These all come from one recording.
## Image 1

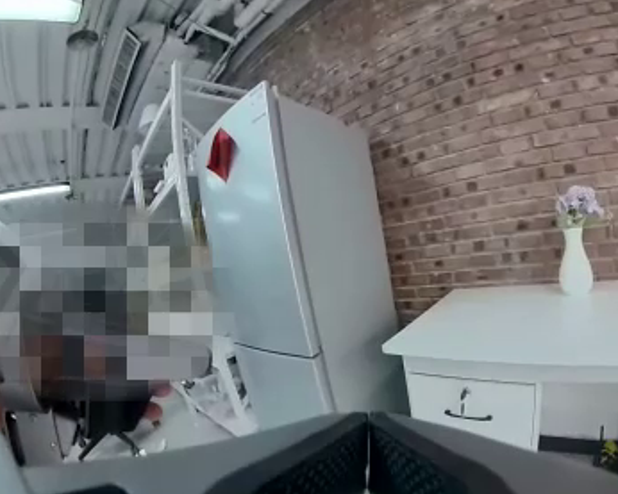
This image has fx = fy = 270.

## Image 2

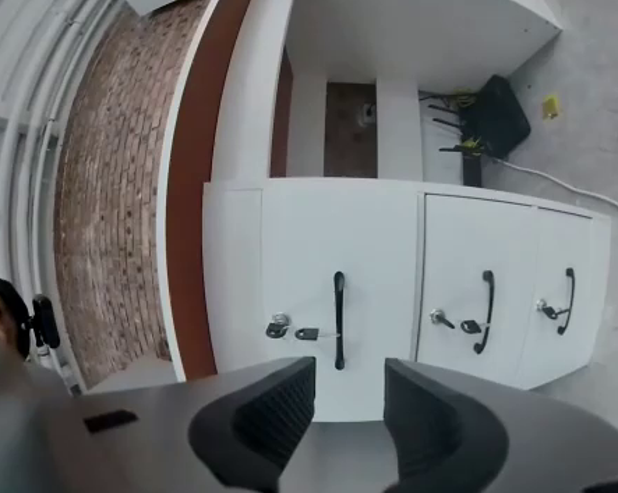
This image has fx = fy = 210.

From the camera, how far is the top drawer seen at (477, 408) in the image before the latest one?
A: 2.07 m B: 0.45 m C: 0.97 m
B

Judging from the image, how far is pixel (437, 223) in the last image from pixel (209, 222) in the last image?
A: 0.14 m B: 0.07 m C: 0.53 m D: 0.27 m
D

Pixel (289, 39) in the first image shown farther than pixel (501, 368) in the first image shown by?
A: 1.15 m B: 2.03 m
A

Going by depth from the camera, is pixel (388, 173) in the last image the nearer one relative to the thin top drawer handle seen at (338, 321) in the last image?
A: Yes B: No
B

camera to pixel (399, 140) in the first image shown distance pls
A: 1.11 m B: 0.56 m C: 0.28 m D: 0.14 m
A

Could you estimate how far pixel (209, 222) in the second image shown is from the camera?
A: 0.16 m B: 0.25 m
B

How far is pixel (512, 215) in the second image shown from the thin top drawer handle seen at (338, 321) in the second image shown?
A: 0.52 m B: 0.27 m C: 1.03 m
B

